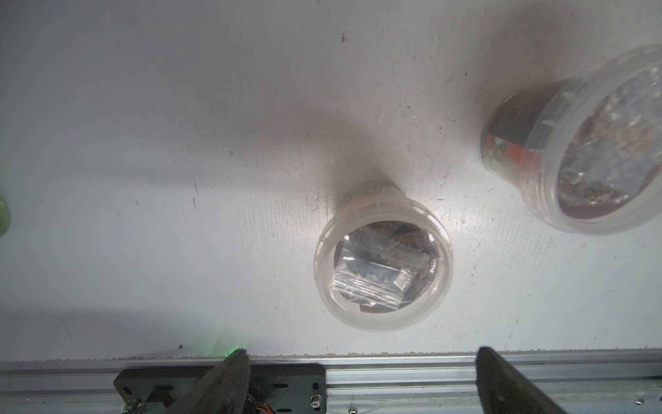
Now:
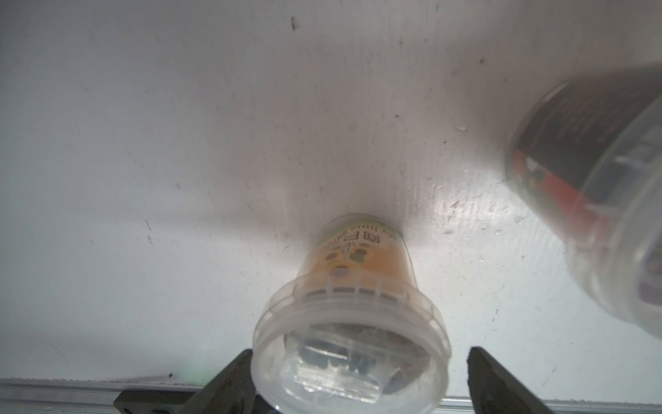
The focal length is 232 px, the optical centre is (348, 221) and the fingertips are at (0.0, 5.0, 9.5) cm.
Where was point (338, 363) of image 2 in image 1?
[373, 272]
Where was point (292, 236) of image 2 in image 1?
[320, 199]
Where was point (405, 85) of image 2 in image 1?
[415, 86]
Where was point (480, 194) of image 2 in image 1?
[463, 168]
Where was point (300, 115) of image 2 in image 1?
[339, 101]
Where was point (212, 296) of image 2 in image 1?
[240, 258]
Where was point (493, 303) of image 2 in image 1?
[472, 260]
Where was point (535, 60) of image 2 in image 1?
[498, 76]
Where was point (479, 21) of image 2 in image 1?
[464, 48]
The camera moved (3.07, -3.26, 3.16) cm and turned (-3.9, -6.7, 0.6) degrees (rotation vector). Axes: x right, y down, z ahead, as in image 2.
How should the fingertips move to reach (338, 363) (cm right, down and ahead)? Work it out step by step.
Same point in image 1: (373, 272)
Lens distortion: small
With the camera's turn undone = (373, 272) rotated by (3.9, 6.7, -0.6) degrees = (401, 256)
Parallax in y = 256 − 363 = -107 px
Pixels from centre = 256 − 221 = 35 px
Depth = (focal length × move down − pixels from centre × move ahead) ÷ parallax = (232 × (-3.26) − 35 × 3.16) ÷ (-107) = (-756.32 − 110.6) ÷ (-107) = -866.92 ÷ (-107) = 8.1 cm
Right of the camera ≈ -0.4 cm
Down from the camera ≈ 4.6 cm
Offset = (right, down, depth) − fingertips = (-0.4, 4.6, 8.1) − (0.0, 5.0, 9.5) = (-0.4, -0.4, -1.4) cm
Between the fingers? maybe
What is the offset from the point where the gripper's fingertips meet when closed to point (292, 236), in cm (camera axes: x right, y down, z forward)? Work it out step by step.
Same point in image 1: (320, 199)
Lens distortion: small
With the camera's turn undone = (320, 199) rotated by (3.9, 6.7, -0.6) degrees = (347, 183)
Parallax in x = 347 − 292 = 55 px
Pixels from centre = 347 − 348 = -1 px
Depth = (focal length × move right − pixels from centre × move ahead) ÷ parallax = (232 × 3.07 − (-1) × 3.16) ÷ 55 = (712.24 − (-3.16)) ÷ 55 = 715.4 ÷ 55 = 13.0 cm
Right of the camera = (x − centre x) × depth ÷ focal length = (292 − 348) × 13.0 ÷ 232 = -3.1 cm
Down from the camera = (y − centre y) × depth ÷ focal length = (236 − 221) × 13.0 ÷ 232 = 0.8 cm
Offset = (right, down, depth) − fingertips = (-3.1, 0.8, 13.0) − (0.0, 5.0, 9.5) = (-3.1, -4.2, 3.5) cm
Between the fingers? no
